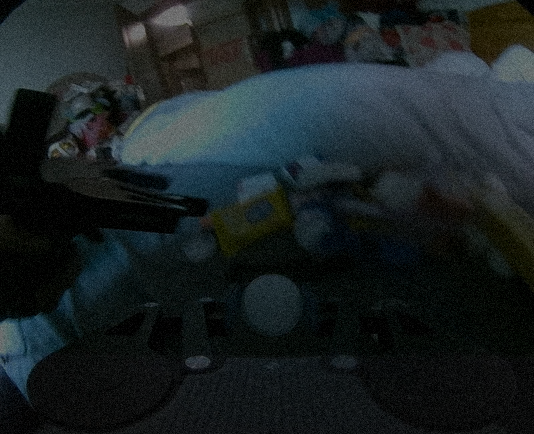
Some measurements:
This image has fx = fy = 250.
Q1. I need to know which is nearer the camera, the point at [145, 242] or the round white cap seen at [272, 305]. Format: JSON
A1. {"answer": "round white cap seen at [272, 305]"}

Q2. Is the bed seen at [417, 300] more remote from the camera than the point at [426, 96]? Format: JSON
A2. {"answer": false}

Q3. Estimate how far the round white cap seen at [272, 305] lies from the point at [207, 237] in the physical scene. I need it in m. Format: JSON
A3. {"answer_m": 0.205}

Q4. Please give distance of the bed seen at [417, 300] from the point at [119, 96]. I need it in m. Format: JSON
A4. {"answer_m": 2.561}

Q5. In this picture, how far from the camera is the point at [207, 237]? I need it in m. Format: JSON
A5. {"answer_m": 0.313}

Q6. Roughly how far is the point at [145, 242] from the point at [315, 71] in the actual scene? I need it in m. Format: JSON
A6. {"answer_m": 0.431}

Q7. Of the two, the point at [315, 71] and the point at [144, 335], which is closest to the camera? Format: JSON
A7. {"answer": "point at [144, 335]"}

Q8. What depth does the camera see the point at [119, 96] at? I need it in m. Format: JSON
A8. {"answer_m": 1.750}

